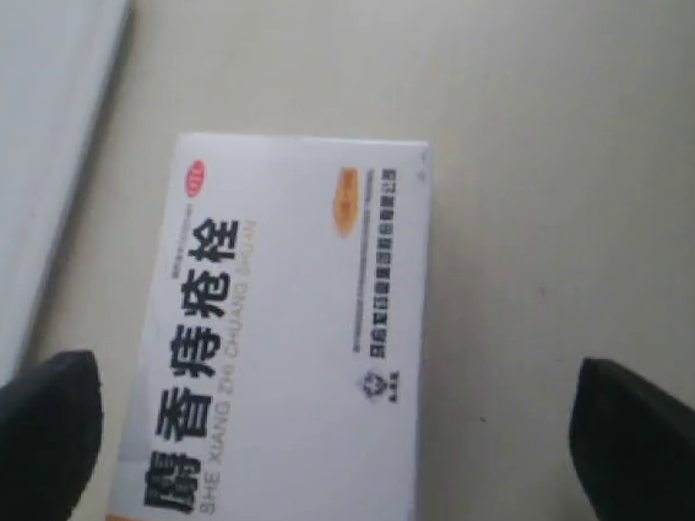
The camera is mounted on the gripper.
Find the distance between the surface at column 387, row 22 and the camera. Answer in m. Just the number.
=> 0.172
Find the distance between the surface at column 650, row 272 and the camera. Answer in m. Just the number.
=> 0.147
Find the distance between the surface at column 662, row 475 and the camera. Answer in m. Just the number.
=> 0.091
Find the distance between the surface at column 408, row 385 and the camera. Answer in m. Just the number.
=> 0.105
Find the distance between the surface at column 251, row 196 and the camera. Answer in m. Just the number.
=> 0.117
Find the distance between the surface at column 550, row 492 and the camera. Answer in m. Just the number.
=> 0.136
